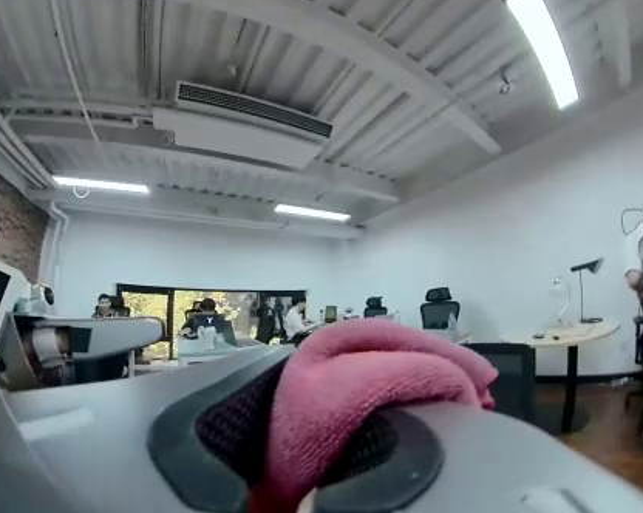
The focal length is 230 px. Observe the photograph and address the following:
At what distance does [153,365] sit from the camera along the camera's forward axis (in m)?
2.85

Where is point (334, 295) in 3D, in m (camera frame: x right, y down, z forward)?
(0.273, 0.812, 4.780)

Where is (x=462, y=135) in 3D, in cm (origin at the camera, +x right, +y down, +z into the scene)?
(175.1, -143.1, 239.5)

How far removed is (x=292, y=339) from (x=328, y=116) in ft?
9.90

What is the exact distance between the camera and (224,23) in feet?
3.40

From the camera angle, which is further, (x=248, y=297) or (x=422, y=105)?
(x=248, y=297)

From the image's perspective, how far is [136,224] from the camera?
3.03 metres

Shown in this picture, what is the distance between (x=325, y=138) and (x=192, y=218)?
2258 millimetres

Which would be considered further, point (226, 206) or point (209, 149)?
point (226, 206)

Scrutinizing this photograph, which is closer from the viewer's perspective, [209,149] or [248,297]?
[209,149]

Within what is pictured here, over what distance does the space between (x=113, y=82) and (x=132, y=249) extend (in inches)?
100.17

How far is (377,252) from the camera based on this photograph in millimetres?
4011

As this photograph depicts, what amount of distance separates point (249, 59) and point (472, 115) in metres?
2.12

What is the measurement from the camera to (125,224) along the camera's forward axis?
294.0 cm

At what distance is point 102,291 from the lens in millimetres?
2726

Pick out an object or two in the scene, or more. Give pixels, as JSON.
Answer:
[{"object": "cloth", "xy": [351, 400]}]

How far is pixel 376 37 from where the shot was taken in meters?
1.23

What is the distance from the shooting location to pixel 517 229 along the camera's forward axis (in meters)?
2.17
